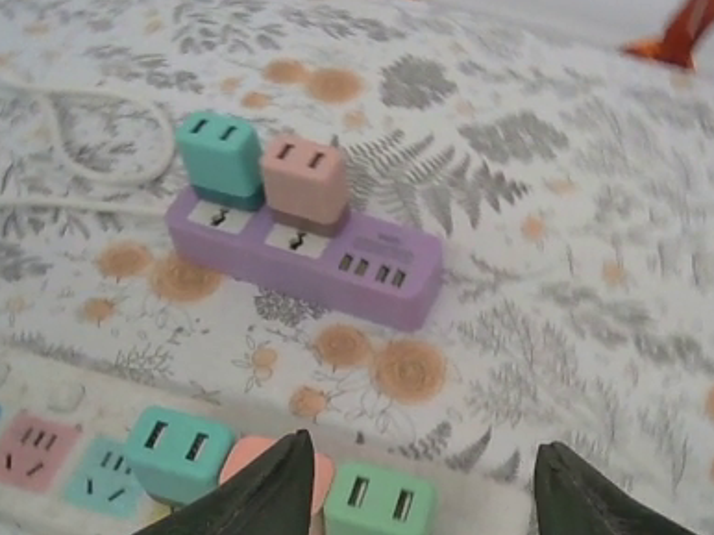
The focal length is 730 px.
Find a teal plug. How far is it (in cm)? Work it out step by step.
Location: (380, 511)
Opposite edges: (325, 500), (432, 531)
Apparent size = sqrt((432 - 325)^2 + (531 - 500)^2) = 111 px
Physical size ≈ 4.2 cm
Depth = focal length * physical size / apparent size = 730 * 4.2 / 111 = 27.6 cm
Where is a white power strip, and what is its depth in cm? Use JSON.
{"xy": [10, 393], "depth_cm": 35.1}
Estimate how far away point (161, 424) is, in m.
0.294
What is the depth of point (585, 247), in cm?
45.1
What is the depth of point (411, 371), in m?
0.399
